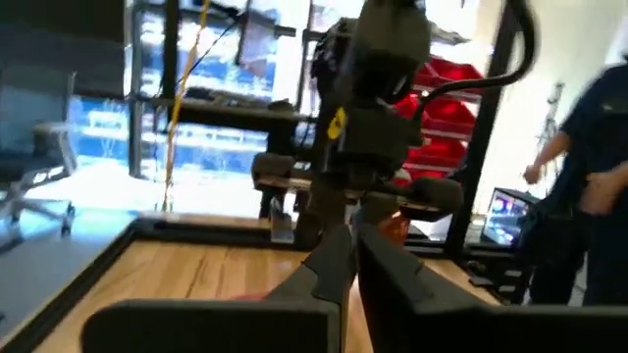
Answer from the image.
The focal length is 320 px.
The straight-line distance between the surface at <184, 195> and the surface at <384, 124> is ten feet.
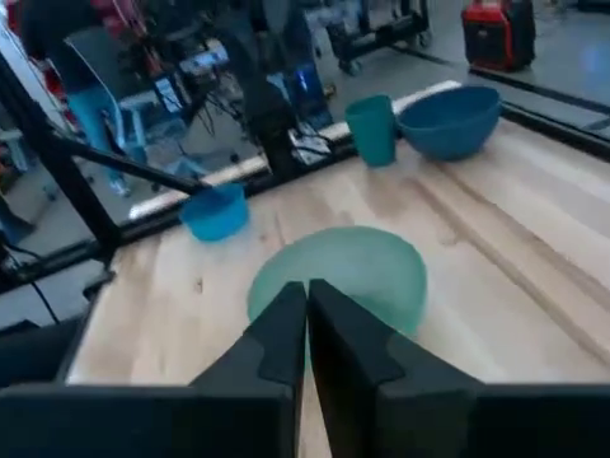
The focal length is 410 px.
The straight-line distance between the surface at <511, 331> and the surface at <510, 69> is ten feet.
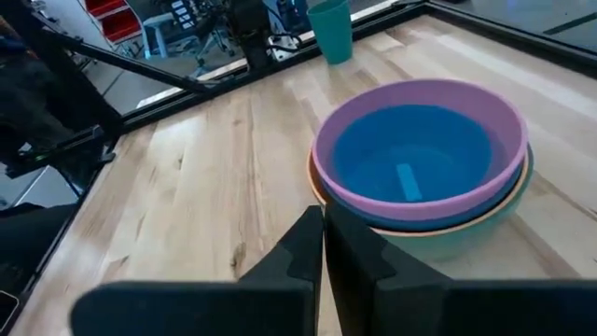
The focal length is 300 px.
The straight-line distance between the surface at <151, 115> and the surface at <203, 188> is one foot.
